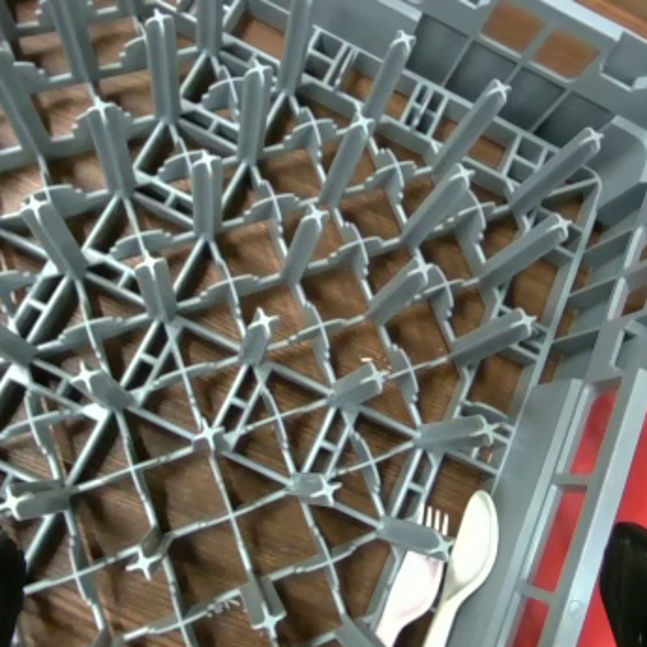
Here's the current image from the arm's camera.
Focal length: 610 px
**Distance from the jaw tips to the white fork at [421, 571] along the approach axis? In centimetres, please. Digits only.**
15.5

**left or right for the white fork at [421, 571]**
right

